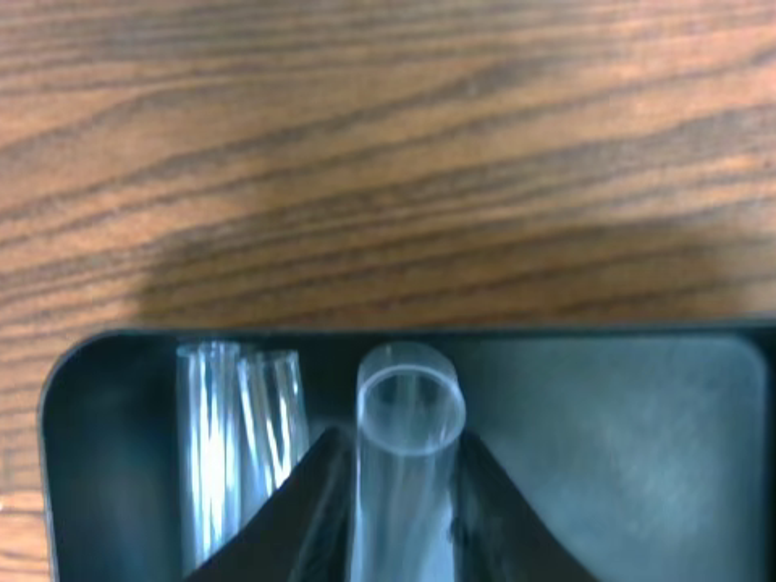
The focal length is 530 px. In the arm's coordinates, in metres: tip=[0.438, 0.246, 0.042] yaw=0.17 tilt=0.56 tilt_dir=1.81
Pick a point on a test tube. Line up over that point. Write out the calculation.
Test tube: pixel (206, 358)
Where the gripper would land: (427, 388)
Gap right in the image ≈ -0.057 m
Gap up in the image ≈ 0.011 m
Image right, in the arm's axes = (cos(yaw), sin(yaw)) = (cos(0.17), sin(0.17)) = (0.986, 0.169)
Image up, in the arm's axes = (-sin(yaw), cos(yaw)) = (-0.169, 0.986)
Move = gap right × image right + gap up × image up = -0.057 × (0.986, 0.169) + 0.011 × (-0.169, 0.986) = (-0.058, 0.001) m
New position = tip + move = (0.438, 0.246) + (-0.058, 0.001) = (0.380, 0.247) m
Distance to move = √((-0.058)² + 0.001²) = 0.058 m
Lined up before the move (within 0.02 m)? 0.058 ≥ 0.02, so no
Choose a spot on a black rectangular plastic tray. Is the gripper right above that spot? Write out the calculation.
Black rectangular plastic tray: pixel (705, 445)
Where the gripper would land: (427, 388)
Gap right in the image ≈ 0.077 m
Gap up in the image ≈ -0.014 m
Image right, in the arm's axes = (cos(yaw), sin(yaw)) = (cos(0.17), sin(0.17)) = (0.986, 0.169)
Image up, in the arm's axes = (-sin(yaw), cos(yaw)) = (-0.169, 0.986)
Move = gap right × image right + gap up × image up = 0.077 × (0.986, 0.169) + (-0.014) × (-0.169, 0.986) = (0.078, -0.001) m
New position = tip + move = (0.438, 0.246) + (0.078, -0.001) = (0.516, 0.245) m
Distance to move = √(0.078² + (-0.001)²) = 0.078 m
Lined up (within 0.02 m)? 0.078 ≥ 0.02, so no
